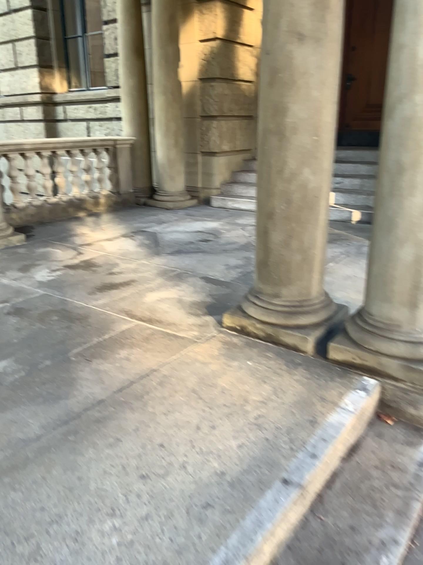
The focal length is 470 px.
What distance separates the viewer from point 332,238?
15.9ft

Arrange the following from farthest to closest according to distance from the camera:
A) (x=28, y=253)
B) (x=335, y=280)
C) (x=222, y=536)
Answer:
(x=28, y=253) > (x=335, y=280) > (x=222, y=536)

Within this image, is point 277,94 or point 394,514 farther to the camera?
point 277,94

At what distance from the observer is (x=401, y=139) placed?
206cm

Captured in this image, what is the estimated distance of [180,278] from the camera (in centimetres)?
375

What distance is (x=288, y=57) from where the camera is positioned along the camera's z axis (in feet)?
7.40

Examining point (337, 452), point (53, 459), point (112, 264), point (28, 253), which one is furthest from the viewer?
point (28, 253)

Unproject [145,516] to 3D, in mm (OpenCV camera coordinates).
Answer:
(-208, 767, 1490)

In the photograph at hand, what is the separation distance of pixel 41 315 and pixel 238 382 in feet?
4.91

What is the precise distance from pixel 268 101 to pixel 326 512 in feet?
6.18

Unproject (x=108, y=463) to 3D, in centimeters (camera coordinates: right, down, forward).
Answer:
(-38, 69, 172)

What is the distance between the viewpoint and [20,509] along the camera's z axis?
1.52 metres

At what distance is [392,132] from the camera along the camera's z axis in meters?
2.11

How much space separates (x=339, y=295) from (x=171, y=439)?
1.95 m

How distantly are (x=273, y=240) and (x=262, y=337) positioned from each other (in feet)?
1.87

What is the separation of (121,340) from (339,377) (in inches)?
48.6

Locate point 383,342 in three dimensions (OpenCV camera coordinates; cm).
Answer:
(85, 32, 229)

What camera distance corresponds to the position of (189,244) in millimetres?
4668

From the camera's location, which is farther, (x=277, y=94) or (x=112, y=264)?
(x=112, y=264)

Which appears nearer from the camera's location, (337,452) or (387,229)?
(337,452)

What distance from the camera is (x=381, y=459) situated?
1.98 m

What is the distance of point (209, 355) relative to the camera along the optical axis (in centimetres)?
254

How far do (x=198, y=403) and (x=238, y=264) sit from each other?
2.10 metres
